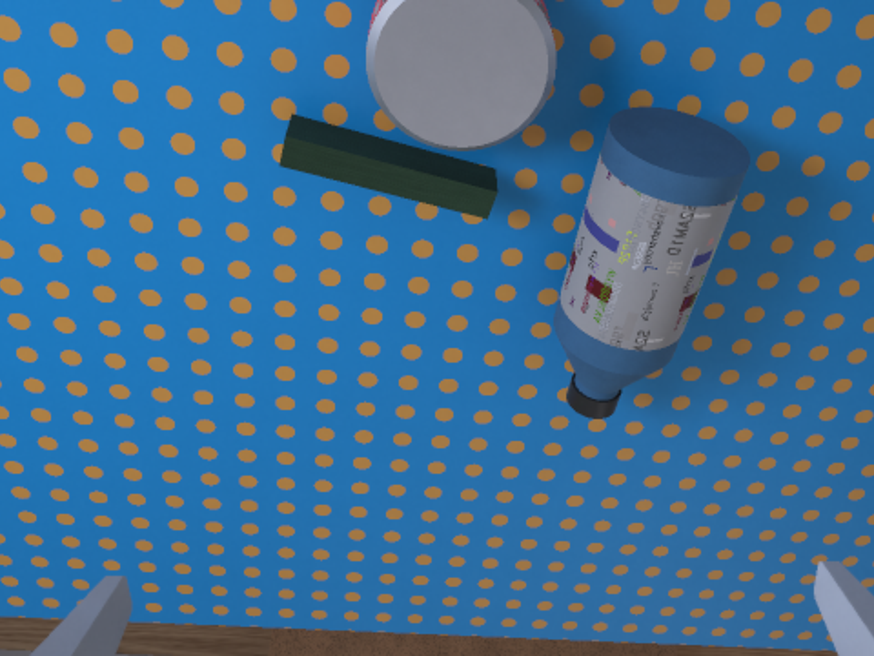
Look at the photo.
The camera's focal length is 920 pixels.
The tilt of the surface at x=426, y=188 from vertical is 90°.
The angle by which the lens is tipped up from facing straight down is 39°.
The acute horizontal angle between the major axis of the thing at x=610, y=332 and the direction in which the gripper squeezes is 80°.
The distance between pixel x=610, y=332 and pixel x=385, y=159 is 14.1 cm.
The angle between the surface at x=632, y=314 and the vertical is 80°.
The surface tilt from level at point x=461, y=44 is 0°.
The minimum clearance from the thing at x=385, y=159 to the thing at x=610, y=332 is 4.5 cm.
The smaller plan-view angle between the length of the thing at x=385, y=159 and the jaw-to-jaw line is 18°.
